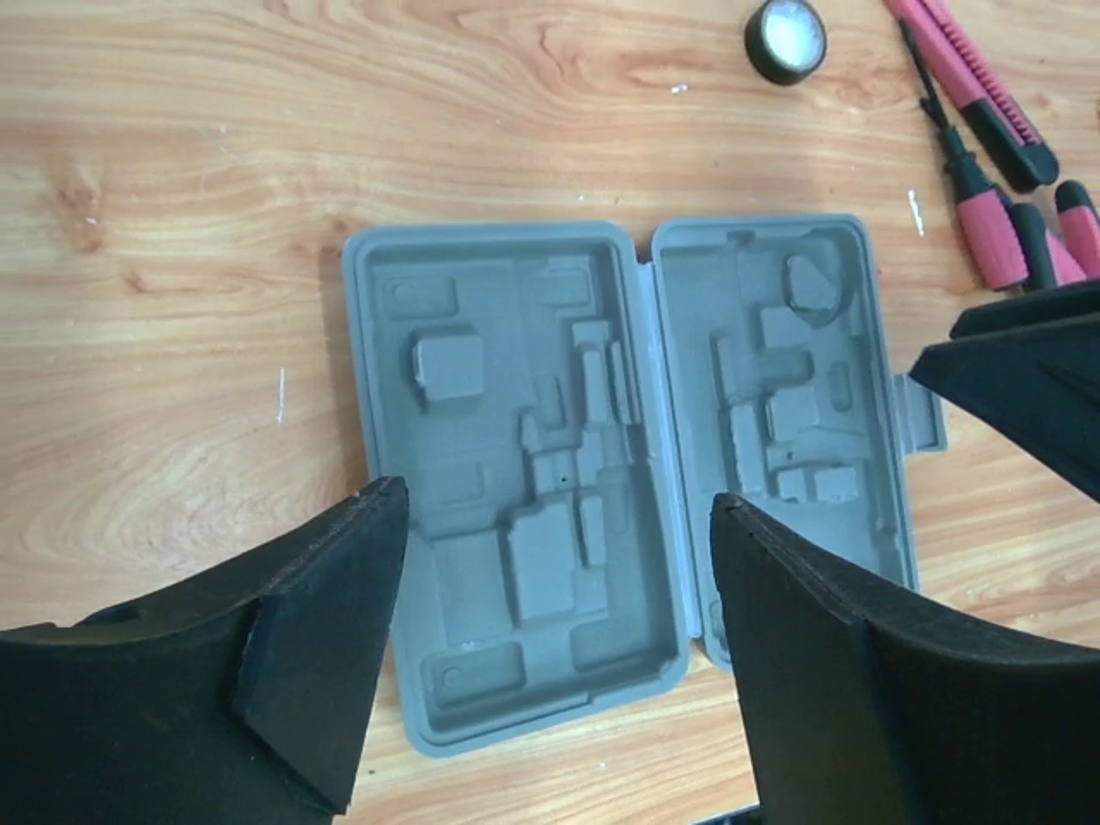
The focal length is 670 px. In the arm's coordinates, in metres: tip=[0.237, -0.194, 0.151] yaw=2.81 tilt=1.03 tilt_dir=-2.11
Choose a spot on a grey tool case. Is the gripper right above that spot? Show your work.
Grey tool case: pixel (568, 394)
Going straight down, the gripper lands at: (455, 498)
Offset right in the image ≈ 0.046 m
Offset up in the image ≈ 0.045 m
Image right, in the arm's axes = (cos(yaw), sin(yaw)) = (cos(2.81), sin(2.81)) = (-0.946, 0.326)
Image up, in the arm's axes = (-sin(yaw), cos(yaw)) = (-0.326, -0.946)
Move = offset right × image right + offset up × image up = 0.046 × (-0.946, 0.326) + 0.045 × (-0.326, -0.946) = (-0.058, -0.028) m
New position = tip + move = (0.237, -0.194) + (-0.058, -0.028) = (0.179, -0.222) m
Distance to move = √((-0.058)² + (-0.028)²) = 0.064 m
Lined up (within 0.02 m)? 0.064 ≥ 0.02, so no
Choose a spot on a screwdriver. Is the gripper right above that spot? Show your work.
Screwdriver: pixel (987, 224)
Going straight down, the gripper lands at: (455, 498)
Offset right in the image ≈ 0.286 m
Offset up in the image ≈ 0.158 m
Image right, in the arm's axes = (cos(yaw), sin(yaw)) = (cos(2.81), sin(2.81)) = (-0.946, 0.326)
Image up, in the arm's axes = (-sin(yaw), cos(yaw)) = (-0.326, -0.946)
Move = offset right × image right + offset up × image up = 0.286 × (-0.946, 0.326) + 0.158 × (-0.326, -0.946) = (-0.322, -0.056) m
New position = tip + move = (0.237, -0.194) + (-0.322, -0.056) = (-0.085, -0.250) m
Distance to move = √((-0.322)² + (-0.056)²) = 0.327 m
Lined up (within 0.02 m)? 0.327 ≥ 0.02, so no
